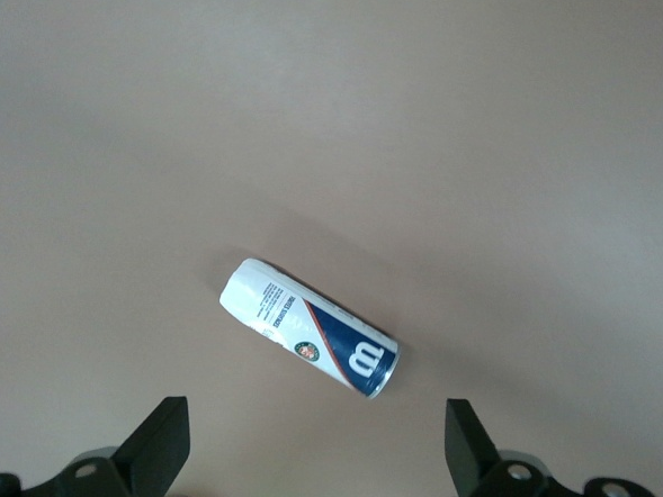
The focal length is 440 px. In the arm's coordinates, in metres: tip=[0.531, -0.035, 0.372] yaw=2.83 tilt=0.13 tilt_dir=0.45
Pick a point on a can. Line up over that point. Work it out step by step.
Can: pixel (322, 333)
Where the gripper would land: (365, 255)
Gap right in the image ≈ -0.047 m
Gap up in the image ≈ -0.077 m
Image right, in the arm's axes = (cos(yaw), sin(yaw)) = (cos(2.83), sin(2.83)) = (-0.952, 0.307)
Image up, in the arm's axes = (-sin(yaw), cos(yaw)) = (-0.307, -0.952)
Move = gap right * image right + gap up * image up = -0.047 * (-0.952, 0.307) + (-0.077) * (-0.307, -0.952) = (0.068, 0.059) m
Goal = tip + move = (0.531, -0.035) + (0.068, 0.059) = (0.599, 0.024) m
Length of the move = sqrt(0.068^2 + 0.059^2) = 0.090 m
Lined up before moving (within 0.02 m)? 0.090 >= 0.02, so no
